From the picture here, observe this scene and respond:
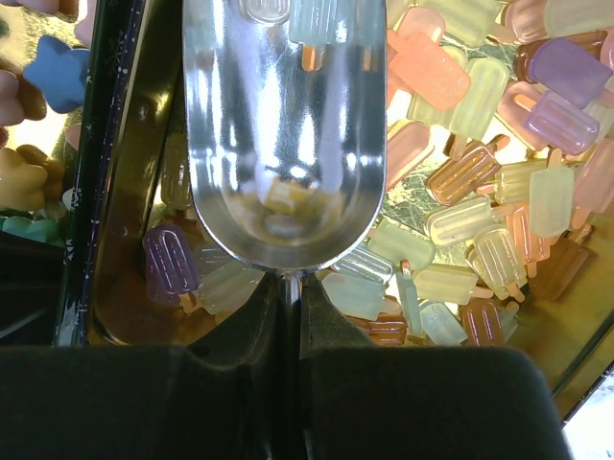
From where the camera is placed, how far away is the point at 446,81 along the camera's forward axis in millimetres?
130

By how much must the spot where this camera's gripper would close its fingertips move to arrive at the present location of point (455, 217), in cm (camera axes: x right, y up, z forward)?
(6.4, 2.6, 0.1)

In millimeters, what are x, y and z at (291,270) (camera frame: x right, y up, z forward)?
(-6, -12, 114)

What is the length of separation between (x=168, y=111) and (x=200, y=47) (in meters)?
0.027

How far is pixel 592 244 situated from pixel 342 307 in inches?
4.05

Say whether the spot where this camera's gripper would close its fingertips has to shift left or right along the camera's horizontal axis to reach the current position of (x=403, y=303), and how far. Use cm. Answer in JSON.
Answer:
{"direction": "right", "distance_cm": 4.7}

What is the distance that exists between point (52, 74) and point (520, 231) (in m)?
0.178

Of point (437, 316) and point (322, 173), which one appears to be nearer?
point (322, 173)

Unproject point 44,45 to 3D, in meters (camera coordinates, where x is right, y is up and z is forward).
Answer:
(-0.082, 0.058, 0.116)

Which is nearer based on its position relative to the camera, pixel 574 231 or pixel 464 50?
pixel 464 50

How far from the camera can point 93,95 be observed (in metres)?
0.087

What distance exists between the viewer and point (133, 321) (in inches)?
5.25

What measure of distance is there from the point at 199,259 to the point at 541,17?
14.4 cm

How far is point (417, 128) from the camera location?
137 mm

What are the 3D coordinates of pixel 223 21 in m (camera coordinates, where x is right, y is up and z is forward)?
(-0.025, 0.061, 0.108)

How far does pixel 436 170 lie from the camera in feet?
0.469

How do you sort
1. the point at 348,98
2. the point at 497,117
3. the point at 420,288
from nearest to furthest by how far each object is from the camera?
the point at 348,98, the point at 497,117, the point at 420,288

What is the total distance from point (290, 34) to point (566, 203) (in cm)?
12.1

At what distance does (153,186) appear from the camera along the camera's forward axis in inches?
5.31

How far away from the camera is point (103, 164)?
9.4 centimetres

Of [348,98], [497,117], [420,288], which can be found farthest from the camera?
[420,288]

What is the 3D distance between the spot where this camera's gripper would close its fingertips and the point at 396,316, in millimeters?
50

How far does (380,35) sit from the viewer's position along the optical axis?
0.110 meters

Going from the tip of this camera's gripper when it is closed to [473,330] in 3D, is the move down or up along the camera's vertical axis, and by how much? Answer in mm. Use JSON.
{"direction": "down", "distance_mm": 25}

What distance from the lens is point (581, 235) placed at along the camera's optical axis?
150 mm

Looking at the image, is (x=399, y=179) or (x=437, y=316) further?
(x=437, y=316)

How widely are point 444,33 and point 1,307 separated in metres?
0.152
